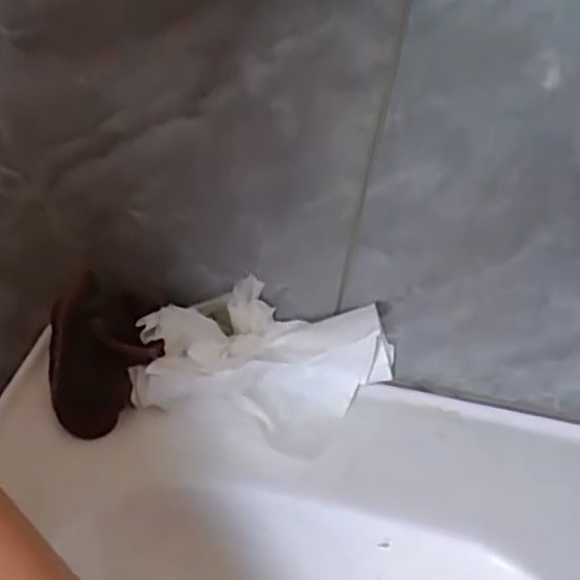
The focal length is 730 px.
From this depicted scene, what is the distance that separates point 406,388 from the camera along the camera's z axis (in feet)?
1.741

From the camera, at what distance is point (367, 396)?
0.519 metres

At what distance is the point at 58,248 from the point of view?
511mm

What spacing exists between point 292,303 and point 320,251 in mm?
44

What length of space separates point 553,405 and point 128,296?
0.304 meters

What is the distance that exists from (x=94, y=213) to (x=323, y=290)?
0.534 ft

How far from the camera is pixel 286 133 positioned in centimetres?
43.4

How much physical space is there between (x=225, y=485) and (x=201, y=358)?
0.083m

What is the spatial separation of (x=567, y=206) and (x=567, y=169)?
23mm

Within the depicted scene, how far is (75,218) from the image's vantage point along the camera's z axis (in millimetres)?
495

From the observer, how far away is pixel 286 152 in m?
0.443

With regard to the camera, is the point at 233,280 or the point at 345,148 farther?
the point at 233,280

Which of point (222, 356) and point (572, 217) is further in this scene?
point (222, 356)

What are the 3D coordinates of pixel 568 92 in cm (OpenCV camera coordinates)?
(14.0, -10.0, 38.4)

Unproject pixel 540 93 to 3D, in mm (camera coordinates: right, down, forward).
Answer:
(130, -102, 393)

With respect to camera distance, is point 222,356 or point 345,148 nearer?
point 345,148

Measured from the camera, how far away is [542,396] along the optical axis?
514mm

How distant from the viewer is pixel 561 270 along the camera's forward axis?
45.3 cm

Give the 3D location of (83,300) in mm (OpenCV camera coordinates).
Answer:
(-143, 7, 500)

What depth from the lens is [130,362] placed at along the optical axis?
472mm
